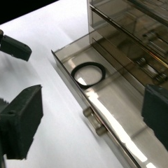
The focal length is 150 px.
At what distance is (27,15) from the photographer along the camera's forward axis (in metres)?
0.326

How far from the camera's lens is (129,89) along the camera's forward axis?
20.3cm

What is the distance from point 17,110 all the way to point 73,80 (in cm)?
12.4

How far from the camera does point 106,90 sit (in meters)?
0.205

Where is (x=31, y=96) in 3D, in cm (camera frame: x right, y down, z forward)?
(-2.7, 0.6, 7.6)

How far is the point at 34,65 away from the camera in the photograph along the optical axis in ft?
0.804

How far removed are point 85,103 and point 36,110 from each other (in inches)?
4.62

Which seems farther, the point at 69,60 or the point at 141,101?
the point at 69,60

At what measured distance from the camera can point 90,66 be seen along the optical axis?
0.759ft

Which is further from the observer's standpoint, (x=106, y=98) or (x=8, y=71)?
(x=8, y=71)

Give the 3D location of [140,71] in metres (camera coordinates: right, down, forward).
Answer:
(0.063, -0.014, 0.170)

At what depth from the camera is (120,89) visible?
0.670ft

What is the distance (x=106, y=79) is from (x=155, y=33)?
3.80 inches

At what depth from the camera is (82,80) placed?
21.8cm

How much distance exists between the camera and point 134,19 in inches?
5.80

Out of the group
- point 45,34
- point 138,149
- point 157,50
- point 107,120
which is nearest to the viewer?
point 157,50

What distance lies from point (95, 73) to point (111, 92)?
3.9cm

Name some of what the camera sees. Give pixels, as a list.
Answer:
- pulled-out drawer [106,115]
- black ring [88,74]
